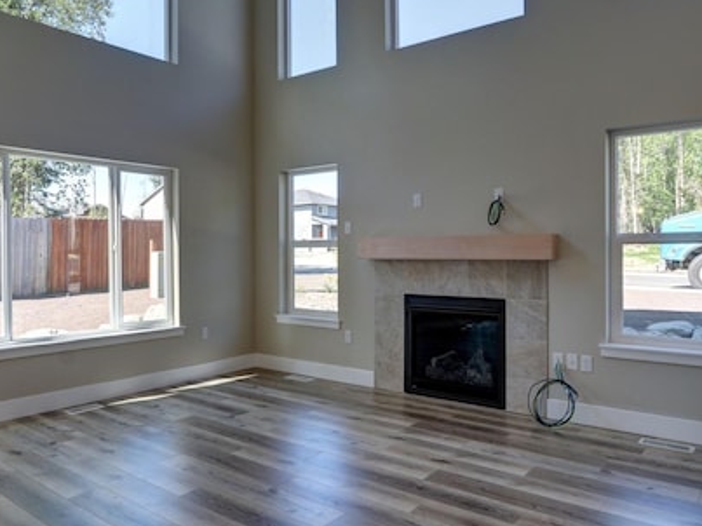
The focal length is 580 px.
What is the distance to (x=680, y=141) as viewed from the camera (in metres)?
4.25

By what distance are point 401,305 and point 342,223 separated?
1.01m

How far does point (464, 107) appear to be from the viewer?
5.02m

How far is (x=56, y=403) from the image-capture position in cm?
451

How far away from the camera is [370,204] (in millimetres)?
5558

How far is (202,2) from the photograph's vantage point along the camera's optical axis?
575cm

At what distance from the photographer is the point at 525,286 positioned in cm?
475

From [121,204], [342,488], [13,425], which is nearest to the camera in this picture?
[342,488]

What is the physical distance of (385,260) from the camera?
5438mm

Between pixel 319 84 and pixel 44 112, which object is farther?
pixel 319 84

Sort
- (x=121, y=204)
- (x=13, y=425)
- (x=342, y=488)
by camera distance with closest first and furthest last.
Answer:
(x=342, y=488) < (x=13, y=425) < (x=121, y=204)

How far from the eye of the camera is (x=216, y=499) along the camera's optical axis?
2.94 m

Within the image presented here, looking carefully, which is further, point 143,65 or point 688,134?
point 143,65

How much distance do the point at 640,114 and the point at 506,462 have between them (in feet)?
8.43

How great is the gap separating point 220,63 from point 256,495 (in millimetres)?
4508

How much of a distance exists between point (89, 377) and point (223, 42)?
3613 mm

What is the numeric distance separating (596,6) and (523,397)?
117 inches

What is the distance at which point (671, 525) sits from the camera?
2864mm

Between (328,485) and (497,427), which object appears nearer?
(328,485)

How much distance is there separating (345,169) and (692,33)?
285 cm

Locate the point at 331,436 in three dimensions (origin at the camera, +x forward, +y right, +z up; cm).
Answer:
(402, -14, -120)

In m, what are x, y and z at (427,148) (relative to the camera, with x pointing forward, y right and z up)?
(5.21, 0.65, 1.00)

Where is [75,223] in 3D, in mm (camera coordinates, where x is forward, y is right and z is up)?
(4783, -2373, 338)
